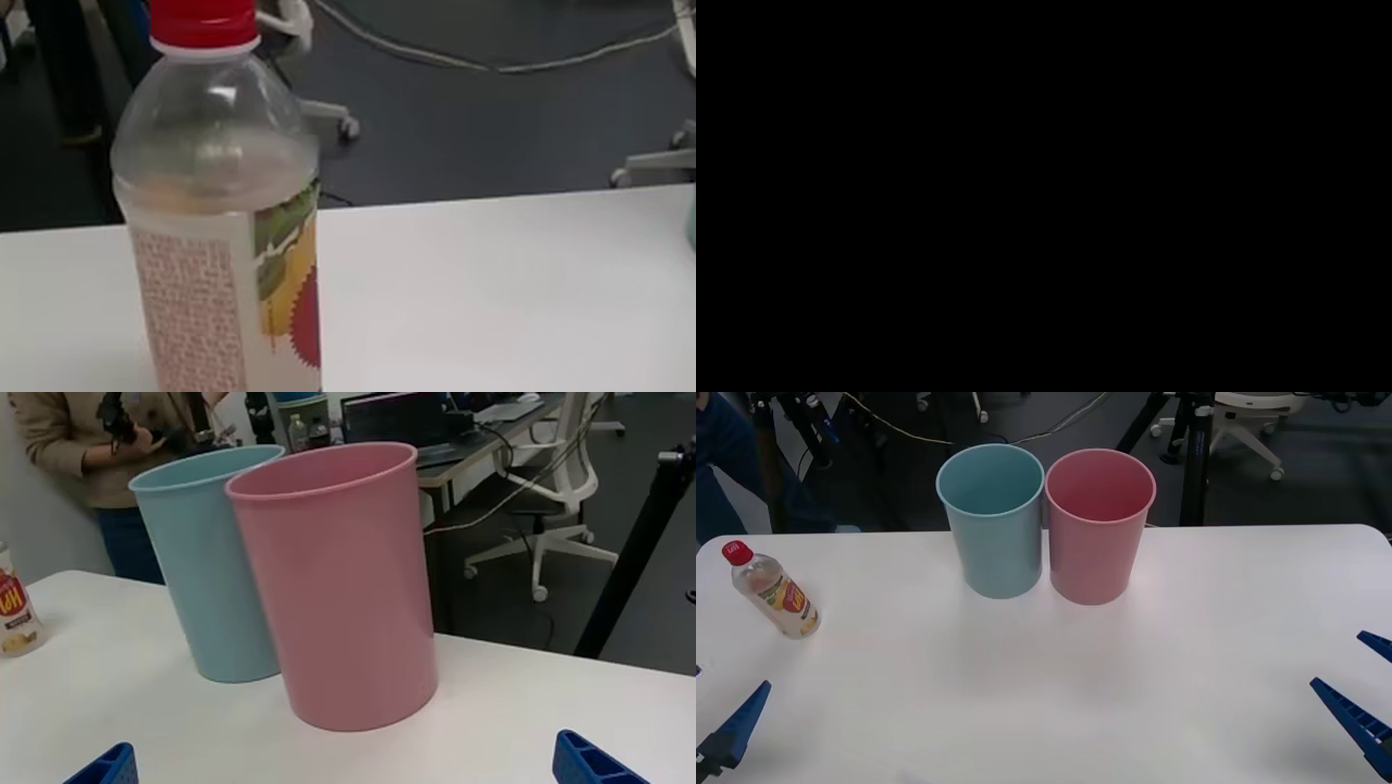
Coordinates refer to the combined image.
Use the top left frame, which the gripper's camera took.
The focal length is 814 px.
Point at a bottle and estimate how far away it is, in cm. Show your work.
Position in the image: (222, 249)
Endpoints: (132, 241), (316, 232)
Span in the image = √((316 − 132)² + (241 − 232)²) = 184 px
Real span ≈ 6.0 cm
Distance = focal length × real span / span in the image = 814 × 6.0 / 184 = 26.5 cm
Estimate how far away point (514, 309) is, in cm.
45.4
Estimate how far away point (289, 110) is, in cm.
26.1
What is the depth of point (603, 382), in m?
0.405
